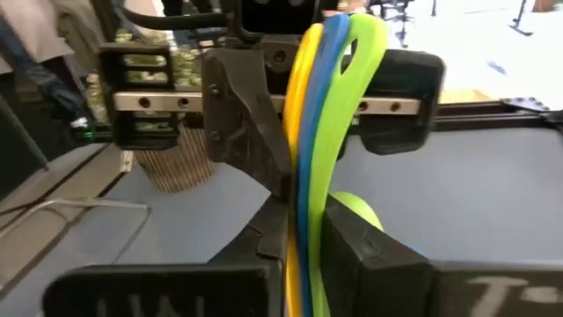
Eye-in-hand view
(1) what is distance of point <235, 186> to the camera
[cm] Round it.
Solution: Estimated at 44 centimeters.
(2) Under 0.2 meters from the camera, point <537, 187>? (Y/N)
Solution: N
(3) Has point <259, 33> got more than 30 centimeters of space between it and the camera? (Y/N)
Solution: N
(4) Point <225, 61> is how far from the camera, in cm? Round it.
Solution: 12 centimeters.
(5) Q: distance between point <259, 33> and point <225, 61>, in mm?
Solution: I get 49 millimeters.
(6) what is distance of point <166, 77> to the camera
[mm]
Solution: 151 millimeters or so.
